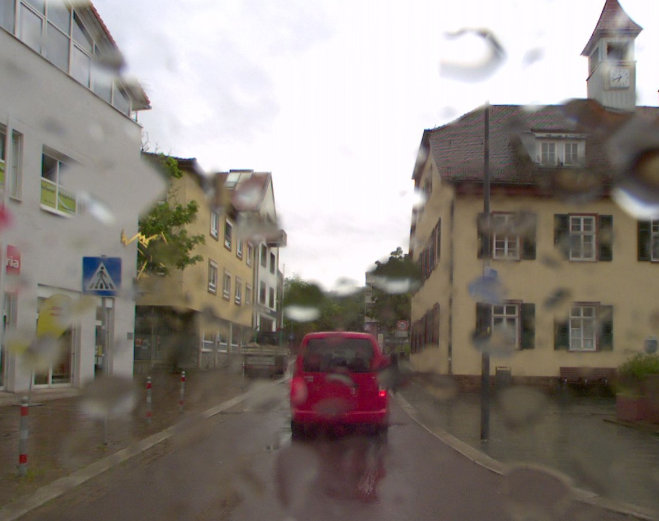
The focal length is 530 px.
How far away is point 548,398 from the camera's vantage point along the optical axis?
55.7 ft

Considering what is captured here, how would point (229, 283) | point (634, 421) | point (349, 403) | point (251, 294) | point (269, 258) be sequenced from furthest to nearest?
point (269, 258)
point (251, 294)
point (229, 283)
point (634, 421)
point (349, 403)

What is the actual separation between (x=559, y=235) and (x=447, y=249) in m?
3.88

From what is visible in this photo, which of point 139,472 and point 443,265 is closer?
point 139,472

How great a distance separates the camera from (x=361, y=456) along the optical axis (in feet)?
27.0

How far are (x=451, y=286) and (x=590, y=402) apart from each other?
610cm

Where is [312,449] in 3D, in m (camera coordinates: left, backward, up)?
(0.26, -7.90, -2.90)

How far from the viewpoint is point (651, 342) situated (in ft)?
56.5

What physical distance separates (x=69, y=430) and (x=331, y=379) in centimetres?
391

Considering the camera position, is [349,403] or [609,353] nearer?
[349,403]

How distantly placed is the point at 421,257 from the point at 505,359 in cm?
851

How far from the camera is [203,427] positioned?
31.9 ft

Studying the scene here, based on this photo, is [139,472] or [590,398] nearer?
[139,472]

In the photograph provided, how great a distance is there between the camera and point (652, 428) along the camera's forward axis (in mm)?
8580

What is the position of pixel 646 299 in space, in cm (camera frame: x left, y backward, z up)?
(-1086, -1753, -132)

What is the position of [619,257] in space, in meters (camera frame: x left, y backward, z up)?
(-9.99, -17.88, 0.08)

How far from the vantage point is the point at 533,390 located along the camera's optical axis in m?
17.1

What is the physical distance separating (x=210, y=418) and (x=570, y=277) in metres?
13.0

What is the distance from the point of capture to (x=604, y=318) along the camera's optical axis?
17.4m

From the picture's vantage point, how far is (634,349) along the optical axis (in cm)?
1727

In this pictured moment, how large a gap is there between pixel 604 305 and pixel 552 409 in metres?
3.93

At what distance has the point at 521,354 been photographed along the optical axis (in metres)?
17.4

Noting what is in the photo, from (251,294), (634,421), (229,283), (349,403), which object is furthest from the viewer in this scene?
(251,294)
